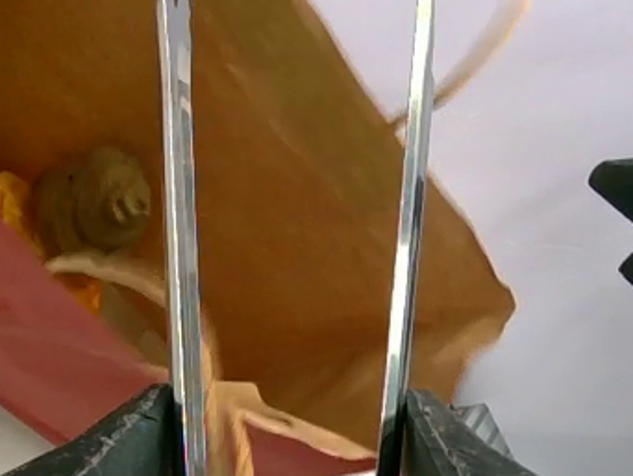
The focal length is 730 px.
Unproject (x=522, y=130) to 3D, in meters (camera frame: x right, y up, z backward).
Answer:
(0.201, 0.103, -0.725)

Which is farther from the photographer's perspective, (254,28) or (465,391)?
(465,391)

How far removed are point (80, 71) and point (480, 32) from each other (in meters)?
0.431

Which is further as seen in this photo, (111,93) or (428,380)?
(111,93)

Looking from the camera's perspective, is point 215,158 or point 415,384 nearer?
point 415,384

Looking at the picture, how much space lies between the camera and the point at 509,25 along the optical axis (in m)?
0.698

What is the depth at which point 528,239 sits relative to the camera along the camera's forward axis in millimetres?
758

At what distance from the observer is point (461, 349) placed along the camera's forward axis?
0.354m

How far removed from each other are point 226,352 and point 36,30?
9.43 inches

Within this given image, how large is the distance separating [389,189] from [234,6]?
118mm

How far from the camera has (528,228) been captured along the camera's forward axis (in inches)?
29.68

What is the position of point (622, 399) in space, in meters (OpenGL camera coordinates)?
(0.329, -0.173, -0.763)

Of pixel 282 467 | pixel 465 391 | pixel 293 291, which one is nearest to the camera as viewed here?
pixel 282 467

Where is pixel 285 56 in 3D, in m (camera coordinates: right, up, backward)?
(-0.015, 0.088, -0.367)

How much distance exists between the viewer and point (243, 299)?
1.577 ft

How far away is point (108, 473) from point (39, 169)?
0.409m

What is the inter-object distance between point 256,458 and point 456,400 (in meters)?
0.554

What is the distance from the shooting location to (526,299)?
2.560ft

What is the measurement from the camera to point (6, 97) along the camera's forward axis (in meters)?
0.437

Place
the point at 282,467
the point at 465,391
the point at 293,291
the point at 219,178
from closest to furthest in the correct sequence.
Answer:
the point at 282,467
the point at 219,178
the point at 293,291
the point at 465,391

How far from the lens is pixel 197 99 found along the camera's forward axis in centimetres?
39.6

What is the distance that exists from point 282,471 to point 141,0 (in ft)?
0.786

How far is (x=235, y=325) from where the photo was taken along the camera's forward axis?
0.500 m
